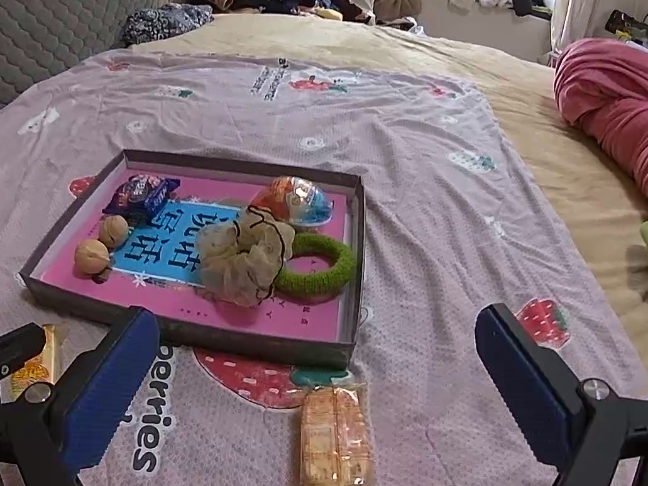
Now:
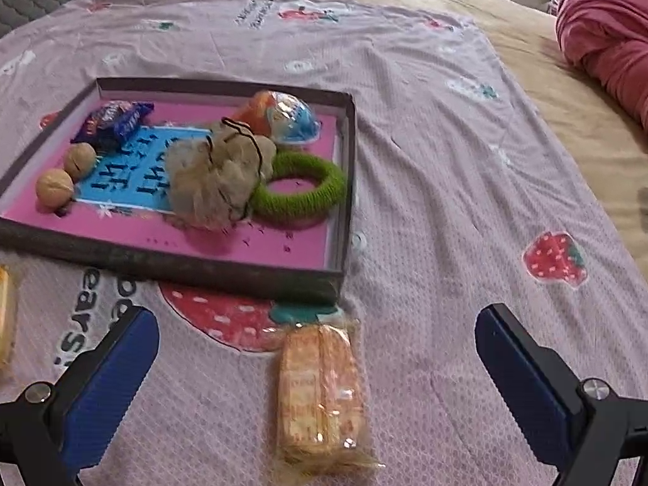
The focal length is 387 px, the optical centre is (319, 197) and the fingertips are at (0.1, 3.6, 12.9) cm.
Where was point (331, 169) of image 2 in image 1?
[342, 249]
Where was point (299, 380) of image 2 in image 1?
[317, 432]
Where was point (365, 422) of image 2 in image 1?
[371, 465]
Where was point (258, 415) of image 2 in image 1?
[282, 460]
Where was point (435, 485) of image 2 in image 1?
out of view
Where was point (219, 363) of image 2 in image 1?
[248, 417]
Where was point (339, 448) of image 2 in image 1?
[350, 485]
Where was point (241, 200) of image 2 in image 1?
[266, 282]
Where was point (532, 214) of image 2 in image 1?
[521, 283]
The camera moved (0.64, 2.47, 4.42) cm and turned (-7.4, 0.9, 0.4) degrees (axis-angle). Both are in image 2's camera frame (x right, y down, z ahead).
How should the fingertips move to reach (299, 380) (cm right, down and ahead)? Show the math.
In image 1: (317, 432)
Lens distortion: too large to triangulate
Estimated depth ≈ 17.5 cm
Right of the camera ≈ -1.0 cm
Down from the camera ≈ 9.0 cm
Offset = (right, down, depth) - fingertips = (-1.0, 9.0, 17.5) - (0.1, 3.6, 12.9) = (-1.1, 5.4, 4.6) cm
Would the fingertips close on that exact spot? no
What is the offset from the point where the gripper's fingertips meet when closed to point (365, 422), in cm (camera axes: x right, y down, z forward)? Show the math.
In image 1: (371, 465)
Lens distortion: too large to triangulate
Estimated depth ≈ 15.7 cm
Right of the camera ≈ 2.1 cm
Down from the camera ≈ 10.4 cm
Offset = (right, down, depth) - fingertips = (2.1, 10.4, 15.7) - (0.1, 3.6, 12.9) = (2.0, 6.8, 2.8) cm
Would the fingertips close on that exact spot? no
